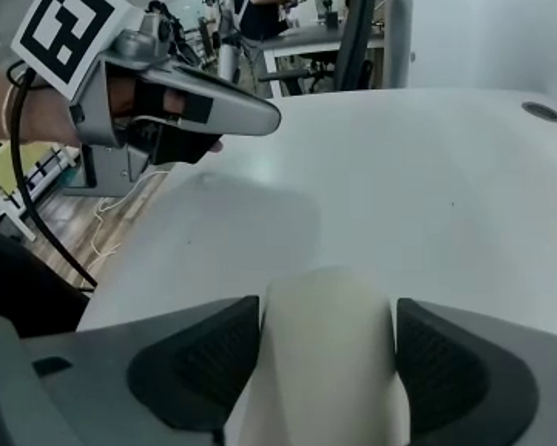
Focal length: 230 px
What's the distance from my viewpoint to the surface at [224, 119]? 154 mm
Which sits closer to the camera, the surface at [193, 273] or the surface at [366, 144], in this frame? The surface at [193, 273]
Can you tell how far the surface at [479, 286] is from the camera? 109 mm
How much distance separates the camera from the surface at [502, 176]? 153 mm
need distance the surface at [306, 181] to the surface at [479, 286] 154 mm
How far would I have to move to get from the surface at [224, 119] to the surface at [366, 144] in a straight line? 145 mm
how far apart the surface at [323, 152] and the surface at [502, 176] 181 mm
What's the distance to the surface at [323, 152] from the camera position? 224 mm
